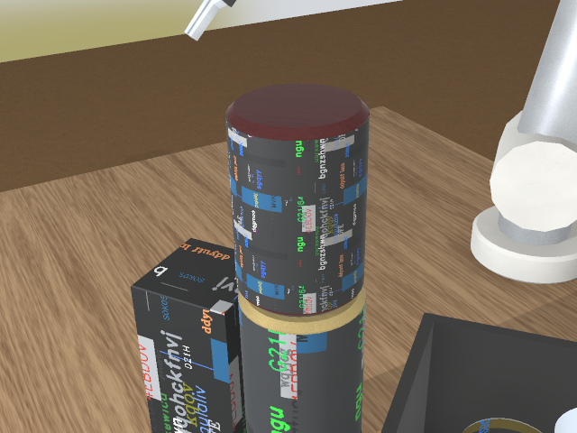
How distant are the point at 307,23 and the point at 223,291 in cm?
489.3

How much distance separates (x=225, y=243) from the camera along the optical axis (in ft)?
2.977

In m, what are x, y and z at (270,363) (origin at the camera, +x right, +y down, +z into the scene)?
(-0.010, 0.082, 0.412)

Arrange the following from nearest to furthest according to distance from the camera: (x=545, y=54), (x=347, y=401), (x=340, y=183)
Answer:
1. (x=340, y=183)
2. (x=347, y=401)
3. (x=545, y=54)

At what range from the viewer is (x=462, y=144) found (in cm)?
320.8

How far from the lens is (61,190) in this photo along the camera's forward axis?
3.430 feet

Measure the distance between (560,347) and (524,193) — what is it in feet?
0.915

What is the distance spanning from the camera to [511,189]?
0.781 meters

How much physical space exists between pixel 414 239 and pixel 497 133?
8.421ft

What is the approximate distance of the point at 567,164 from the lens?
2.458 ft

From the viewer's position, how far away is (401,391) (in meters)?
0.494

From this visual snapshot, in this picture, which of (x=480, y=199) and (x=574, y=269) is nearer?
(x=574, y=269)

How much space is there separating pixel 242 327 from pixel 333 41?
447.2 cm

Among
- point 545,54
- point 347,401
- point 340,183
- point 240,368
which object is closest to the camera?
point 340,183

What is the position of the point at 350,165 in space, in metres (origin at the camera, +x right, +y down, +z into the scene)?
(0.031, -0.025, 0.365)

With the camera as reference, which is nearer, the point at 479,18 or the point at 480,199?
the point at 480,199

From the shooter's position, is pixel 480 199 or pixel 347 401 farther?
pixel 480 199

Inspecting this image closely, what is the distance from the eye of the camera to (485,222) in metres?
0.868

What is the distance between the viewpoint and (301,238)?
37.3 cm

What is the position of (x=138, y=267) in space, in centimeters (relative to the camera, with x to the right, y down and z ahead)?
(-17.6, 6.0, 86.2)

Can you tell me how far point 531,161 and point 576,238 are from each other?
0.130m

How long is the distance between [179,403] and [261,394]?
9.3cm

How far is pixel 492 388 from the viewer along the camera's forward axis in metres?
0.570
